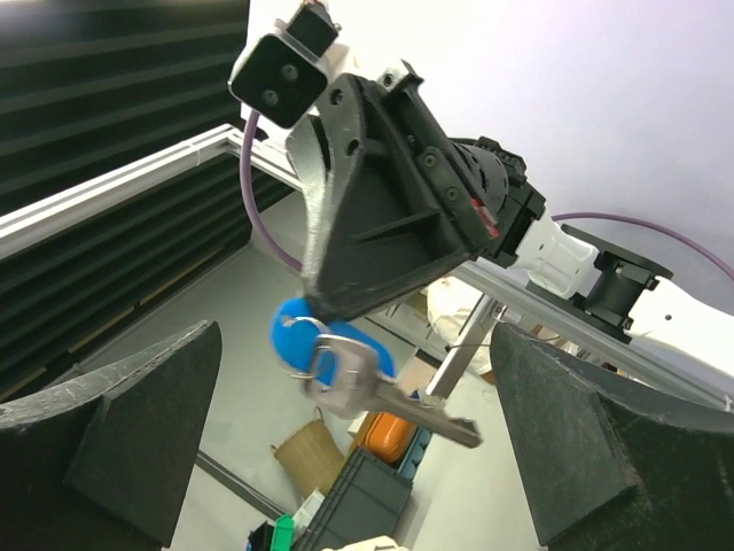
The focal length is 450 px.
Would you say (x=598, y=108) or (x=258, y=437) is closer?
(x=598, y=108)

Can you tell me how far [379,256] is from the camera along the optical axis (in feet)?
0.561

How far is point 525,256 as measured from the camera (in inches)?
15.10

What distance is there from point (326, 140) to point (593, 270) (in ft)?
1.254

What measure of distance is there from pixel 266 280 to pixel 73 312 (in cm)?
129.0

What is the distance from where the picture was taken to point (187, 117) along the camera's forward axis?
2.524 meters

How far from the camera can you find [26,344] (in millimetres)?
2426

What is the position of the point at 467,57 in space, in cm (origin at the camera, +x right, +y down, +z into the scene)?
(13.1, -27.4, 57.1)

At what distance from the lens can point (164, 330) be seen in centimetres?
297.9

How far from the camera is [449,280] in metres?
1.463

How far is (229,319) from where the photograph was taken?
3.140 metres

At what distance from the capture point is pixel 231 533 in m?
2.168

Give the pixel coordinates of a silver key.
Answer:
[396, 403]

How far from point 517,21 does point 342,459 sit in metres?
2.197

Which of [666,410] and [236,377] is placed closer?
[666,410]

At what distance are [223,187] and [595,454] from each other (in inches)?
130.96

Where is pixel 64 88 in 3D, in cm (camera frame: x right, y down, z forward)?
(-125.3, -77.2, 186.5)
